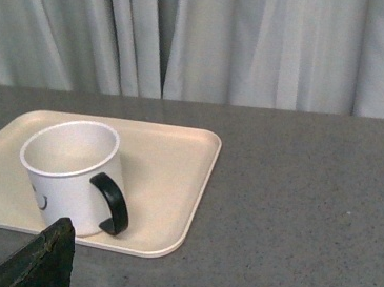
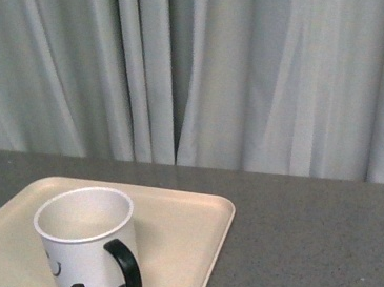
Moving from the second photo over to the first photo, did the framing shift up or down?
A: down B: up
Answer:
A
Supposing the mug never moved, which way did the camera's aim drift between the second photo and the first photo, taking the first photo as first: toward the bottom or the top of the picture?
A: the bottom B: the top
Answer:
B
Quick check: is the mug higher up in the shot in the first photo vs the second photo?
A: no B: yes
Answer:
B
